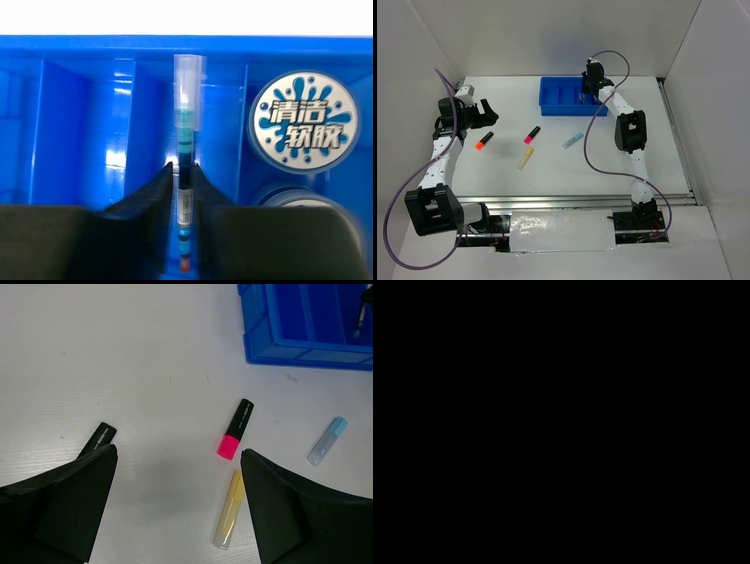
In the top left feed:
The lateral shift required before the jaws line up with the thin blue pen located at x=187, y=140 is 0.003 meters right.
